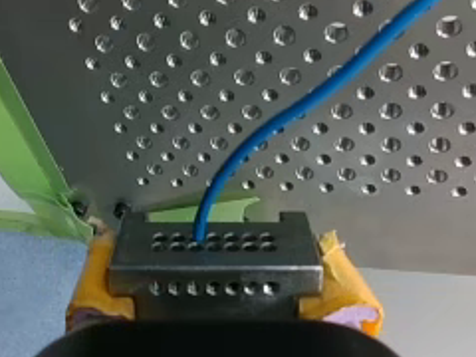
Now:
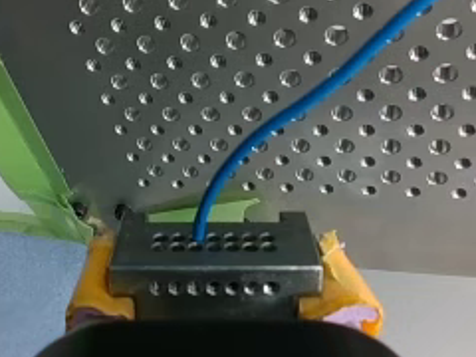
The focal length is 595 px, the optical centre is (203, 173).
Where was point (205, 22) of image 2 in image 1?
[204, 20]
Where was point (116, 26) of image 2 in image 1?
[115, 24]
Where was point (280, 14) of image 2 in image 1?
[280, 12]
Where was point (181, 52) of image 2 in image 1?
[180, 50]
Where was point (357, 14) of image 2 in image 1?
[358, 12]
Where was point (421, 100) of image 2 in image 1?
[421, 98]
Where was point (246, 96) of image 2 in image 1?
[246, 94]
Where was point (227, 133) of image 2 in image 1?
[226, 132]
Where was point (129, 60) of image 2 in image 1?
[129, 58]
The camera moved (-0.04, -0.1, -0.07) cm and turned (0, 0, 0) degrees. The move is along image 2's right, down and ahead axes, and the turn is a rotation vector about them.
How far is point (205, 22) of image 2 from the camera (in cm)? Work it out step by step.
Same point in image 1: (204, 20)
Lens distortion: small
Corrected for the turn = (204, 20) rotated by (0, 0, 0) degrees = (204, 20)
Shift in y = 20 - 22 = -2 px, too small to triangulate
Estimated depth ≈ 24.8 cm
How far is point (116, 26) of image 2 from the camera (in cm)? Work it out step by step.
Same point in image 1: (115, 24)
Lens distortion: small
Corrected for the turn = (115, 24) rotated by (0, 0, 0) degrees = (115, 24)
Shift in y = 24 - 26 = -2 px, too small to triangulate
Estimated depth ≈ 26.0 cm
